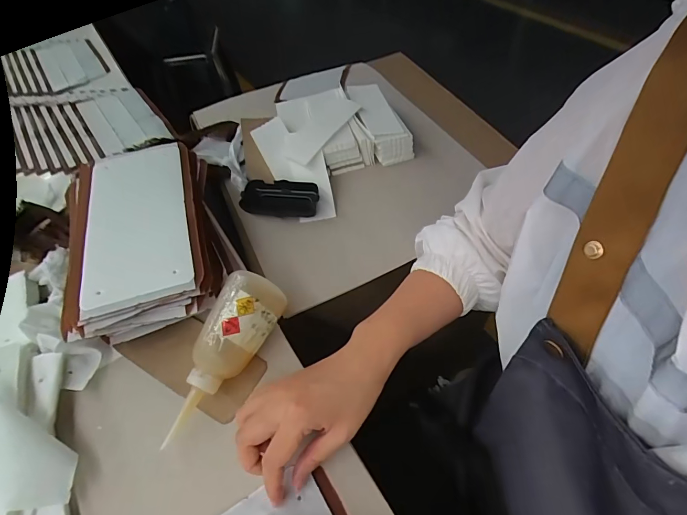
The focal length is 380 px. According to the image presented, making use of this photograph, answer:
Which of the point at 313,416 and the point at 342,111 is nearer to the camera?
the point at 313,416

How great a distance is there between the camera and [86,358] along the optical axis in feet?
1.319

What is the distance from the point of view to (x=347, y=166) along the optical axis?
590 mm

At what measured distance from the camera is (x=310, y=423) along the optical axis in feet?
0.976

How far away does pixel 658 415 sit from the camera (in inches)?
7.50

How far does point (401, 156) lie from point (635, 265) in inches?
17.01

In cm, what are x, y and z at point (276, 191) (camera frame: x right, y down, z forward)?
(-9.8, -9.7, 55.5)

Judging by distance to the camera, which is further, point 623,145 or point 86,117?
point 86,117

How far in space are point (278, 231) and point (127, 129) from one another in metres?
0.351

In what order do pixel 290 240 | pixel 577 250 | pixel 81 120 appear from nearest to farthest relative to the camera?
pixel 577 250, pixel 290 240, pixel 81 120

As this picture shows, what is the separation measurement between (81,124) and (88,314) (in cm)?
47.1

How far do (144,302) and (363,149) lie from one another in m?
0.366

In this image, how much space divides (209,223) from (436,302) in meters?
0.298

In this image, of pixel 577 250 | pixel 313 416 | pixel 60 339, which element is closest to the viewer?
pixel 577 250

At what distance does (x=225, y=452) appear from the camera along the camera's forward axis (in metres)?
0.377

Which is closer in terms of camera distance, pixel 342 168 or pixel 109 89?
pixel 342 168

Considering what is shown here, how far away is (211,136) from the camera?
2.107ft

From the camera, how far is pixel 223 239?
19.50 inches

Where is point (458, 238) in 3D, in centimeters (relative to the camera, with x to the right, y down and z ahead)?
(11.6, -1.9, 38.3)

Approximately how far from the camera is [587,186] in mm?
223

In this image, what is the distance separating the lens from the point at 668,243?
186 mm

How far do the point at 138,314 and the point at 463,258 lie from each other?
0.332 m

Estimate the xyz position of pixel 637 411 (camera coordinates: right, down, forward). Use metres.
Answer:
(0.154, 0.081, 0.198)
